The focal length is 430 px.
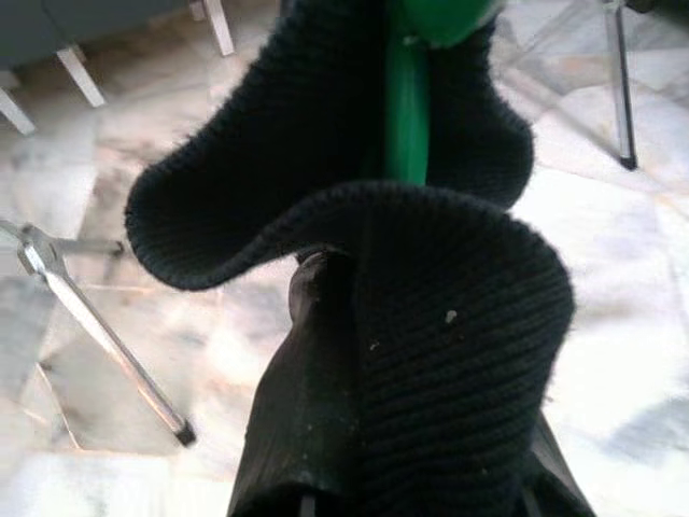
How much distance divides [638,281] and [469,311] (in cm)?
93.4

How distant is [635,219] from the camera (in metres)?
0.89

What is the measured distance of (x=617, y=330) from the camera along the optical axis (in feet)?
2.55

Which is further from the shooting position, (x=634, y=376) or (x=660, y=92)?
(x=660, y=92)

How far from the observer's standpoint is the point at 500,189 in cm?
7.3

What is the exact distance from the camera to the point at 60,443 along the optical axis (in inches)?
28.67

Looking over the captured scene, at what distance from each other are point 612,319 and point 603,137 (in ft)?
1.55

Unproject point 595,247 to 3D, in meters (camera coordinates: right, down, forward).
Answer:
(0.498, -0.030, 0.862)

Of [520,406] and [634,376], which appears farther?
[634,376]

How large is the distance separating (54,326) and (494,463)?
38.79 inches

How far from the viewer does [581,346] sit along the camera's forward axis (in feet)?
2.51

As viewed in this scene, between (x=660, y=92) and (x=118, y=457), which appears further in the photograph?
(x=660, y=92)

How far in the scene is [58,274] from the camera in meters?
0.58

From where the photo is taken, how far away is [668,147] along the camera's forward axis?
98.6 centimetres

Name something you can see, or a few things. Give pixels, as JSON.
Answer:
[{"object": "green hanger", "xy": [407, 119]}]

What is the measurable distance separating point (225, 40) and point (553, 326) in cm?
140.0

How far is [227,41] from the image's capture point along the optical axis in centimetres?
124.7

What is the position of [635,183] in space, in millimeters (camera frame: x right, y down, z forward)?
(630, -171, 938)
